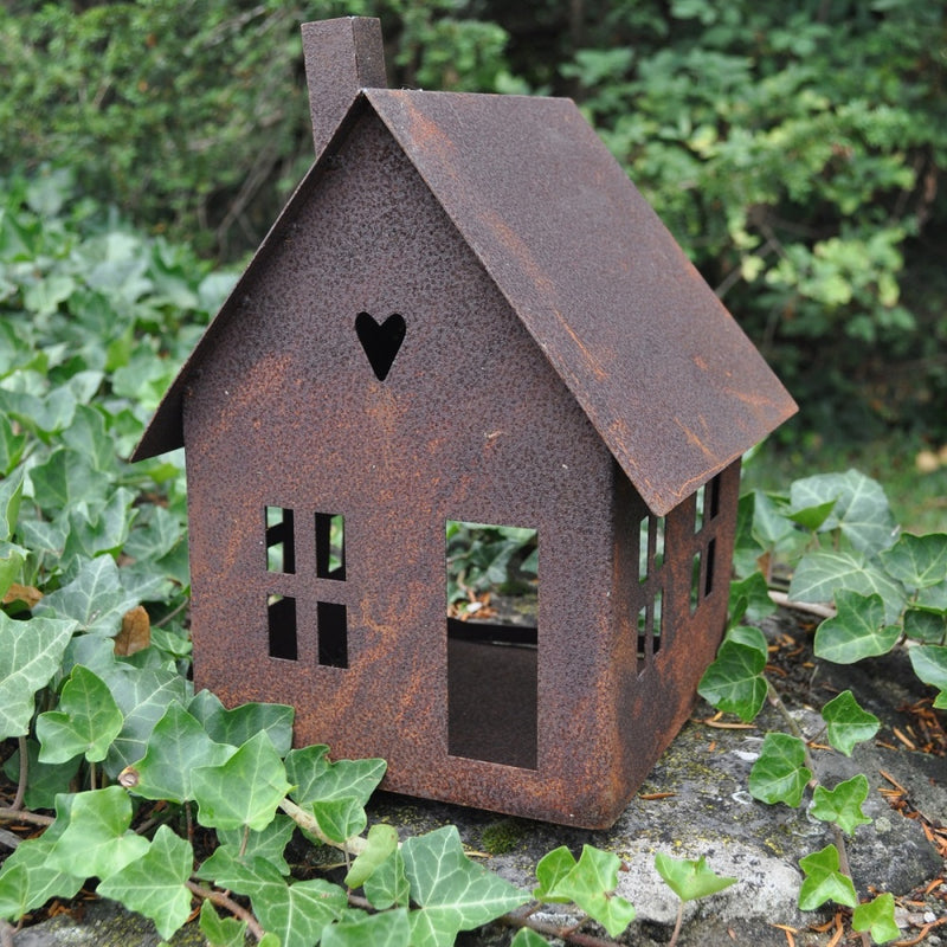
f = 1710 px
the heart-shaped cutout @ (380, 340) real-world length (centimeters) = 2.1
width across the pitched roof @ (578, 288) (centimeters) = 18.3
